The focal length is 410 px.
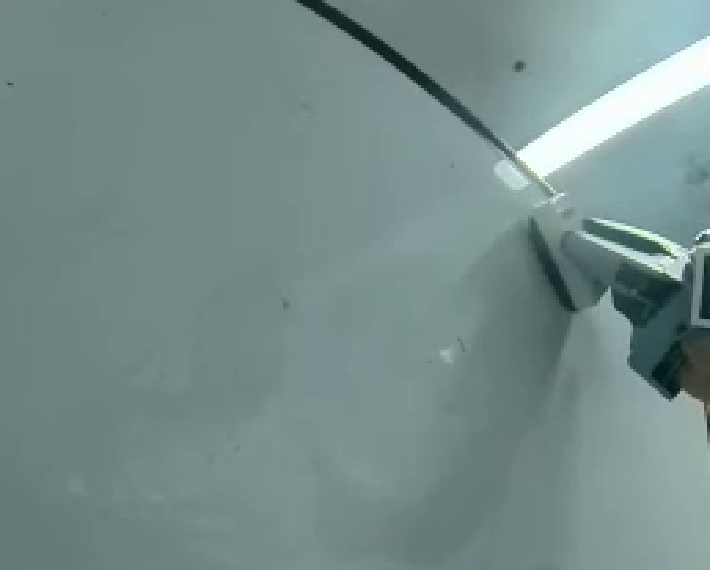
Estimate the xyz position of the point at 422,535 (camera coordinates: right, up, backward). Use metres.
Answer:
(0.035, -0.135, -0.196)

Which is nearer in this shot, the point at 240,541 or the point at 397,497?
the point at 240,541

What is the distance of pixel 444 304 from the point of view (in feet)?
0.945

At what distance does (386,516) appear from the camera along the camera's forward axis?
19.1cm

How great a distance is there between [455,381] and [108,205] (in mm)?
218

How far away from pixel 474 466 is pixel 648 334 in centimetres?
22.0

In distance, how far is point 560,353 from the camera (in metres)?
0.356

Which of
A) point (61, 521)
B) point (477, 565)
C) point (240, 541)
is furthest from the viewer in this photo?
point (477, 565)

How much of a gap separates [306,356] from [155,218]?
0.325 feet

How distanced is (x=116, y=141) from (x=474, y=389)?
0.836 feet

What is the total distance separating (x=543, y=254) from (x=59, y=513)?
42.9 cm

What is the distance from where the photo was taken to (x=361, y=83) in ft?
1.135

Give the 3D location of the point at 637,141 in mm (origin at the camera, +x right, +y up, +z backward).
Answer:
(1172, 695, -1626)

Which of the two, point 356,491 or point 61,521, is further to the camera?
point 356,491

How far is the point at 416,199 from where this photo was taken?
0.320 meters

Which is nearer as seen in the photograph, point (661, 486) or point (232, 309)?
point (232, 309)

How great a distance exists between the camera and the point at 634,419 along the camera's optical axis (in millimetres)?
413

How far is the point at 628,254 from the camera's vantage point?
1.082ft

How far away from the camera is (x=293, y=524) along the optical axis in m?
0.165

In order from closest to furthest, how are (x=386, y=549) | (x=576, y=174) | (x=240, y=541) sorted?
(x=240, y=541) < (x=386, y=549) < (x=576, y=174)

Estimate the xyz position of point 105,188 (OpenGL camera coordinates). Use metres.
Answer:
(-0.116, 0.050, -0.193)

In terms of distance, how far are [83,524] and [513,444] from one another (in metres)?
0.264

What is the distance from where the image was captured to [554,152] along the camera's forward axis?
1.685m
